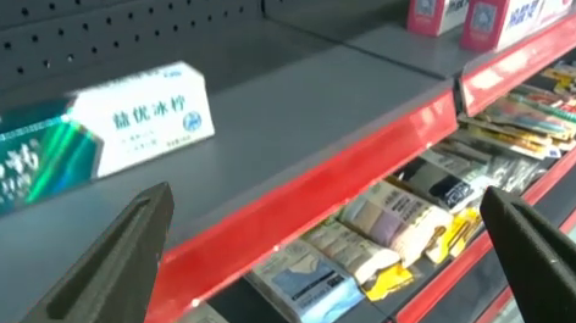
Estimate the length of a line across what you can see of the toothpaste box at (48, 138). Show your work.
Real size ≈ 6.0 cm
Edge pixels: (37, 104), (66, 189)
Apparent size = √((66 − 37)² + (189 − 104)²) = 90 px
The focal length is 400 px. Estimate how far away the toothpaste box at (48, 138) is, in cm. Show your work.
Distance = focal length × real size ÷ apparent size = 400 × 6.0 ÷ 90 = 26.7 cm
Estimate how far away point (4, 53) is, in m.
0.405
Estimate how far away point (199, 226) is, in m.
0.255
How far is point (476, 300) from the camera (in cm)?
117.8
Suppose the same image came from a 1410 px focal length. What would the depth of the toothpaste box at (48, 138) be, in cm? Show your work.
Distance = focal length × real size ÷ apparent size = 1410 × 6.0 ÷ 90 = 94.0 cm
